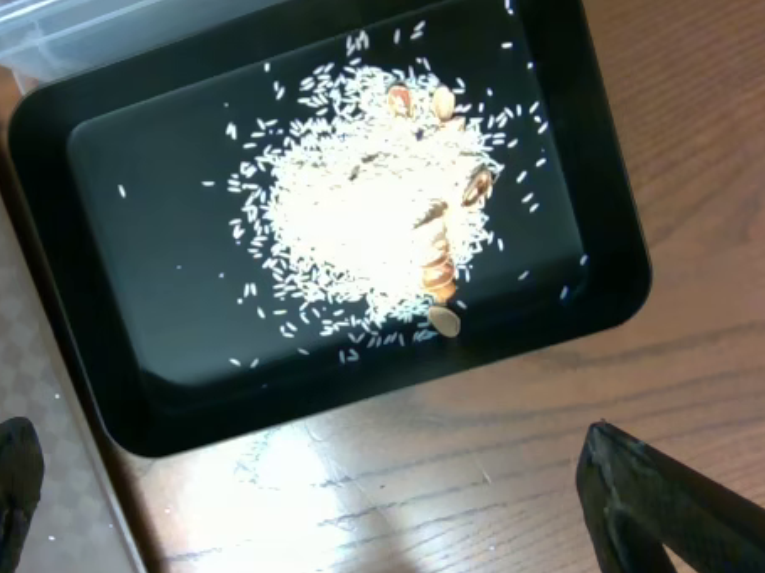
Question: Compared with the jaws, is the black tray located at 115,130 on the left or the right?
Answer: Left

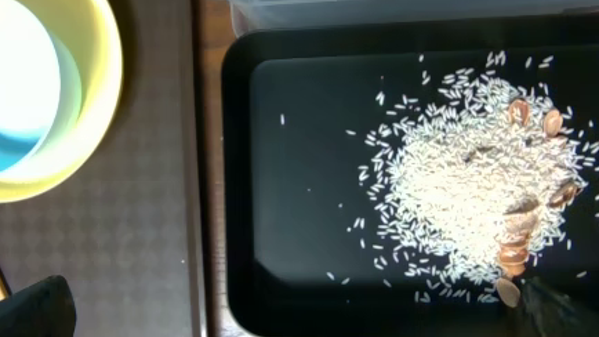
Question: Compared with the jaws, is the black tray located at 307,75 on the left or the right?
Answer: Right

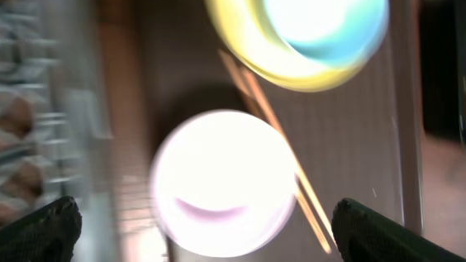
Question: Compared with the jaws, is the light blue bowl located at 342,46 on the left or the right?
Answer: Right

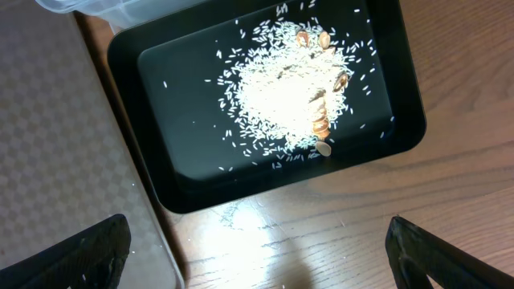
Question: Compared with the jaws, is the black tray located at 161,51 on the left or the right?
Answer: Left

